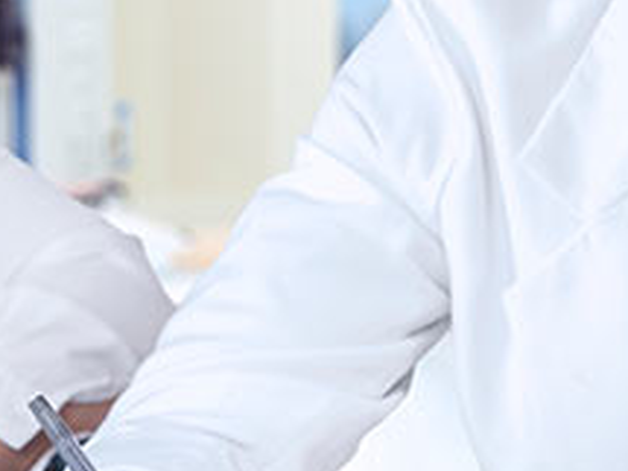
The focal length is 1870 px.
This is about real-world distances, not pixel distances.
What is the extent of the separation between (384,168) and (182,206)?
165cm

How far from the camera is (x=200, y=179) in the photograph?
134 inches

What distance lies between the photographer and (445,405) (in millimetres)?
1511

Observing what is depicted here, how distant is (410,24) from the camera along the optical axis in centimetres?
130

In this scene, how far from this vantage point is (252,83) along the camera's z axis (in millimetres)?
3802

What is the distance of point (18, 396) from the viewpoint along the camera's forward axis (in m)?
1.29

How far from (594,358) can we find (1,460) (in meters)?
0.41

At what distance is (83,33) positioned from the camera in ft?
11.7

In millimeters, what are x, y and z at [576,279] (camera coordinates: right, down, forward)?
(168, 28, 1247)

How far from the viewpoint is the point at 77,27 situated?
355cm

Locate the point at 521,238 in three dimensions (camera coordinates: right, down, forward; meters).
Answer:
(0.13, 0.00, 1.26)

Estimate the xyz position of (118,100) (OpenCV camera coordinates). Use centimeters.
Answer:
(-38, -26, 362)

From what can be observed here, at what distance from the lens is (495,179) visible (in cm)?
128

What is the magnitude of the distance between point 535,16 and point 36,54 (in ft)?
5.47

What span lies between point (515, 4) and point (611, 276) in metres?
0.20

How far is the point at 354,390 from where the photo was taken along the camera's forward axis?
48.5 inches

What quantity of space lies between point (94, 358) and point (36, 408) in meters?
0.51

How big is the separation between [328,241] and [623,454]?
9.2 inches
